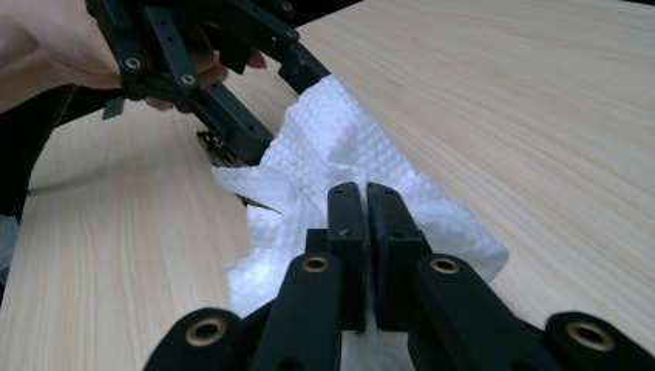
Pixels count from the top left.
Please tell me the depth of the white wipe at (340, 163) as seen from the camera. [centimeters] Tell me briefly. In this image, the depth of the white wipe at (340, 163) is roughly 12.3 centimeters.
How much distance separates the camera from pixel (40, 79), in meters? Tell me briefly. From the viewpoint of this photo, pixel (40, 79) is 0.213 meters away.
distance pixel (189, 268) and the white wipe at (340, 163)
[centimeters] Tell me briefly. The estimated distance from the white wipe at (340, 163) to pixel (189, 268) is 14.2 centimeters.
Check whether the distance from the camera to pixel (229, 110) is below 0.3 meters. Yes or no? yes
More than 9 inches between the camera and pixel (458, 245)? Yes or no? no
